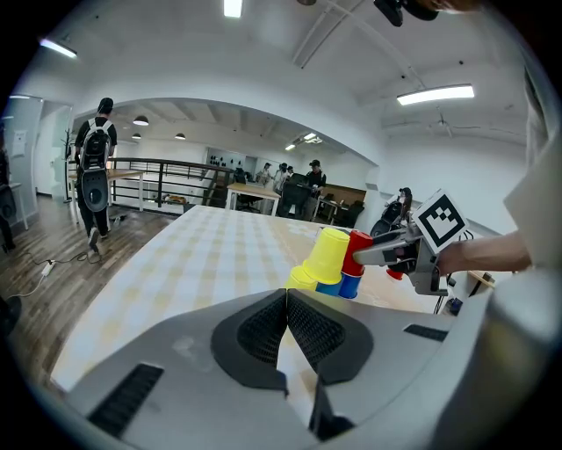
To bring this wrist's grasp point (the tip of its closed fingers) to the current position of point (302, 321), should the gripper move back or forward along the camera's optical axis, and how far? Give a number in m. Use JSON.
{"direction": "back", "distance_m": 0.028}

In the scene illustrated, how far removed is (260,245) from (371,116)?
12.337ft

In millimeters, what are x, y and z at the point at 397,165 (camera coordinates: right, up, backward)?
(2682, 1419, -2373)

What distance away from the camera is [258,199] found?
10.346ft

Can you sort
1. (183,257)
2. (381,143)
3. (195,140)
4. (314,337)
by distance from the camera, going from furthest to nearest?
1. (195,140)
2. (381,143)
3. (183,257)
4. (314,337)

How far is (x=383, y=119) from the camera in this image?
2210 mm

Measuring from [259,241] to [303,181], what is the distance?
188.3 cm

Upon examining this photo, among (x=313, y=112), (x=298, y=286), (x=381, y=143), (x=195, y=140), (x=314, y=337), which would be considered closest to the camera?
(x=314, y=337)

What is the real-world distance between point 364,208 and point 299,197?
2214 mm

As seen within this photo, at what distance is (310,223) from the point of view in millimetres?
834

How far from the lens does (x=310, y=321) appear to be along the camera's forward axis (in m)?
0.075

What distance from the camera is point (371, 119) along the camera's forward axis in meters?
2.214

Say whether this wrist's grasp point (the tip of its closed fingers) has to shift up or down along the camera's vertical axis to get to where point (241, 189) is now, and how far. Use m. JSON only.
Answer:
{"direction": "up", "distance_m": 0.578}

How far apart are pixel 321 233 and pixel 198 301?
23.3cm

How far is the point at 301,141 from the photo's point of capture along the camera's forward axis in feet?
14.108

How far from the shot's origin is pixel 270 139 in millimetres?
4811

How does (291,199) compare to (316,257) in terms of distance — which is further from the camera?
(291,199)

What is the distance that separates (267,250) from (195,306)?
10.24 inches

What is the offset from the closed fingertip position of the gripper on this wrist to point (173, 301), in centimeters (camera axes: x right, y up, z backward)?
(-18.4, -6.9, -5.1)

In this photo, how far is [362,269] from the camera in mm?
232

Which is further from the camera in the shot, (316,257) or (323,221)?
(323,221)

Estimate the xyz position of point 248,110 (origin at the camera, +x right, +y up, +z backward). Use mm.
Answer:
(-577, 1939, -1765)

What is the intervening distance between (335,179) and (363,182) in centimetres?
125.8

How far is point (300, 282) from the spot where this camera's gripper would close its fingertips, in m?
0.091

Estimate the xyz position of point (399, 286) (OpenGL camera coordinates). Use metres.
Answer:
(0.408, -0.209, -0.349)

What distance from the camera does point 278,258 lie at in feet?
1.240
